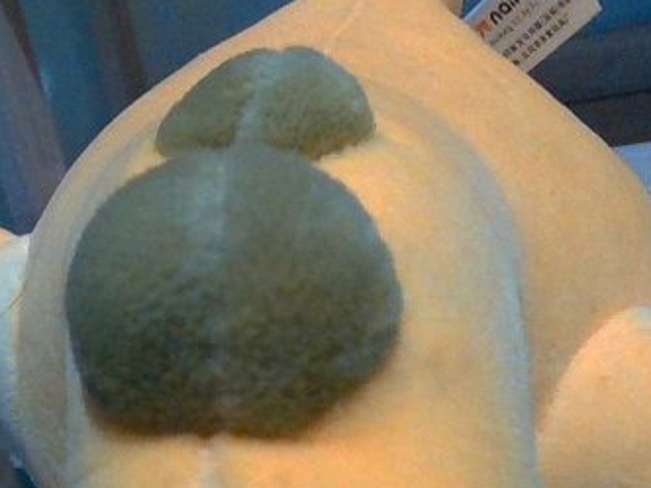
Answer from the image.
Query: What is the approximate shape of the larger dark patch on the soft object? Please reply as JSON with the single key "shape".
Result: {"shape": "round"}
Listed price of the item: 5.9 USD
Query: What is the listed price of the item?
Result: The listed price of the item is 5.9 USD.
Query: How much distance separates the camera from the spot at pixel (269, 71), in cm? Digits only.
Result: 7.8
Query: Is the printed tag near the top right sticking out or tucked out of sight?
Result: The printed tag is sticking out.
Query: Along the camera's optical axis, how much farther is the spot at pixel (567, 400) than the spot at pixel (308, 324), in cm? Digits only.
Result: 6.0
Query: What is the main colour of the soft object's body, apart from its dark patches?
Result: Light orange-tan
